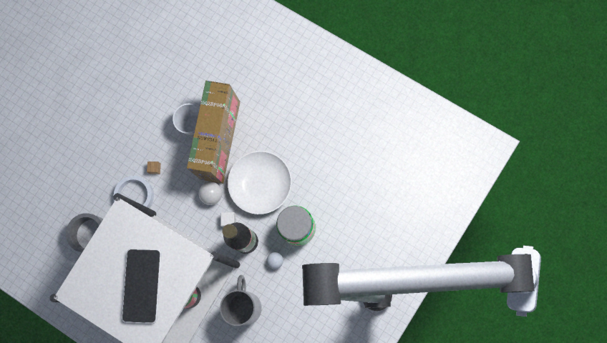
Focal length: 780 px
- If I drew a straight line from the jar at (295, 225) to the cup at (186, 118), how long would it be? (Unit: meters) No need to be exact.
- roughly 0.4 meters
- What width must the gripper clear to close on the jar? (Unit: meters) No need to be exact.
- roughly 0.1 meters
